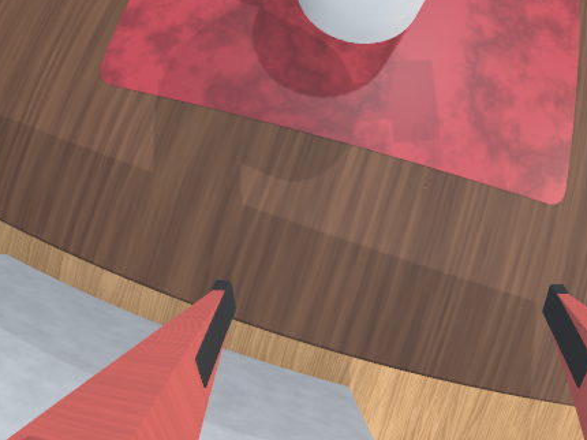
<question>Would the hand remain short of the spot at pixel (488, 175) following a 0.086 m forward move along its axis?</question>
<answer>yes</answer>
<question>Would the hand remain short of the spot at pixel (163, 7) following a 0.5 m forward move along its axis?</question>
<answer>no</answer>
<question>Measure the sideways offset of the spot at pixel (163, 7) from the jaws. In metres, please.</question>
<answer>left 0.155 m</answer>
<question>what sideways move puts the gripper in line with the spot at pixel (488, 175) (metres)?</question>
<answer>right 0.075 m</answer>
